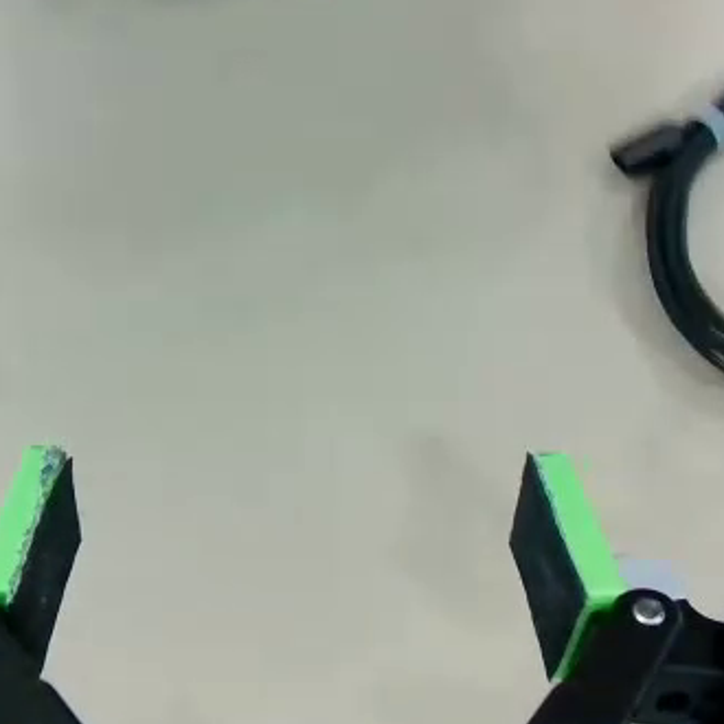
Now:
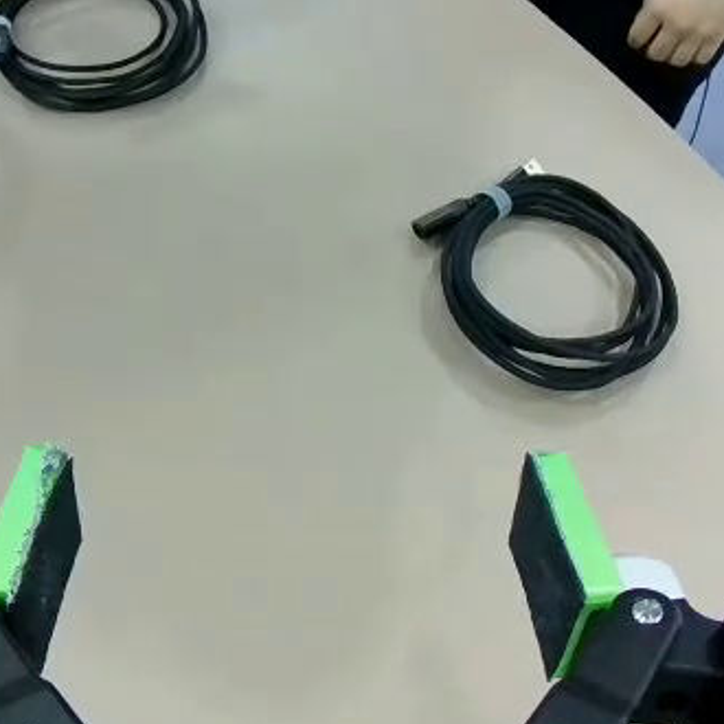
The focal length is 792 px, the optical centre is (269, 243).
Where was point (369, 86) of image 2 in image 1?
out of view
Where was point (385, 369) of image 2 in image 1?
[569, 354]
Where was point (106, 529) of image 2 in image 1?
[249, 555]
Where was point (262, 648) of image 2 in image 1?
[417, 674]
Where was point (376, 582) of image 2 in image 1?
hidden
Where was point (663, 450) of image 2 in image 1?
out of view
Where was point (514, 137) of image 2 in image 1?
out of view
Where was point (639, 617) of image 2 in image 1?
on the gripper
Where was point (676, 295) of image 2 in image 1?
out of view
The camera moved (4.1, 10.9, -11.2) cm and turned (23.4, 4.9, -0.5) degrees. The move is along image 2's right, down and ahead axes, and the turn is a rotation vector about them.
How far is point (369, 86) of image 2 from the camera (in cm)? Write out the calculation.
Match in image 1: out of view, so can't triangulate
Estimated depth ≈ 50.7 cm
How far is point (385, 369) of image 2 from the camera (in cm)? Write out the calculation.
Match in image 1: (569, 354)
Lens distortion: too large to triangulate
Estimated depth ≈ 39.4 cm
